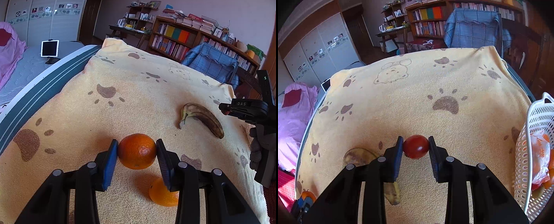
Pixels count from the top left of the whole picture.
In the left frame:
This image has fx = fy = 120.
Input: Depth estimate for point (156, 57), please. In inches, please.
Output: 17.9in
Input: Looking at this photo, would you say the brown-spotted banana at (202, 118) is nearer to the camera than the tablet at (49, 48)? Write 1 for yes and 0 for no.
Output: 1
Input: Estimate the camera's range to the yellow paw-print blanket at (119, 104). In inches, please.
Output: 8.3in
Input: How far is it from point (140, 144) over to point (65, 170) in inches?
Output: 3.5in
